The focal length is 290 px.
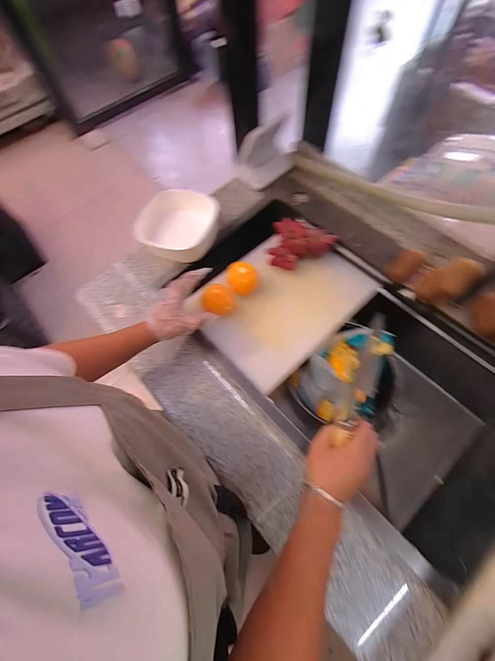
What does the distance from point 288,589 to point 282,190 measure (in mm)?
717

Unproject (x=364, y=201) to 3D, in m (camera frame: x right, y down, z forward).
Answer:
(0.272, -0.299, 0.676)

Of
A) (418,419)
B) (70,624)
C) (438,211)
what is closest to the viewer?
(70,624)

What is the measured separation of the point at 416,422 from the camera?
0.68 metres

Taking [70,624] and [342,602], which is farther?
[342,602]

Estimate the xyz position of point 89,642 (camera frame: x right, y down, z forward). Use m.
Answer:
(-0.080, 0.158, 0.148)

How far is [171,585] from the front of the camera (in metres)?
0.18

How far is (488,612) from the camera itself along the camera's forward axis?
0.38m

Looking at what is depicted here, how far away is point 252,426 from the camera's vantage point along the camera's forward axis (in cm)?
50.5

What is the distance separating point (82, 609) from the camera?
0.509 ft

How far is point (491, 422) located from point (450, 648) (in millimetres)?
431

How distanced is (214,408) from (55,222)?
182.3cm

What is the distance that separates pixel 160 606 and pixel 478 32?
71.57 inches

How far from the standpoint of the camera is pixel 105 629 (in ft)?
0.51

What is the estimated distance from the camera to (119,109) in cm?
186.9

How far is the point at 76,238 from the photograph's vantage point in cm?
175.5

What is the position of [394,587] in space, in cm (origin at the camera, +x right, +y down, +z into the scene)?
(20.4, 35.8, 40.5)

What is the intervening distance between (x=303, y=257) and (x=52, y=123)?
7.126 feet

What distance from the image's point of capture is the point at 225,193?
0.74 metres

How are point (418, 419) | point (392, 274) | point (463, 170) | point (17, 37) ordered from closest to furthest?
point (392, 274) < point (418, 419) < point (463, 170) < point (17, 37)

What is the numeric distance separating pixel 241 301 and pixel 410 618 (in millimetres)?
542

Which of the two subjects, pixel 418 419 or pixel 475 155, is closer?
pixel 418 419

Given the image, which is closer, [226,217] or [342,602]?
[342,602]
